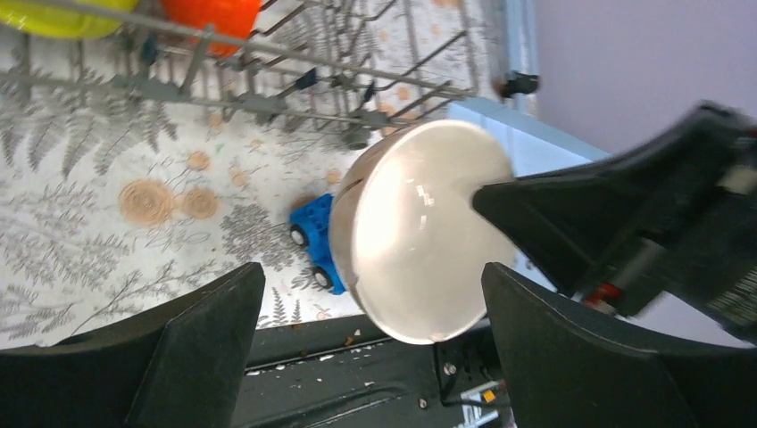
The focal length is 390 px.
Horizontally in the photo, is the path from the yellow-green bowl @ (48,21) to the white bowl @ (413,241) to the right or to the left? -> right
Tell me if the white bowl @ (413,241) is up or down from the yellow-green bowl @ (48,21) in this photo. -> down
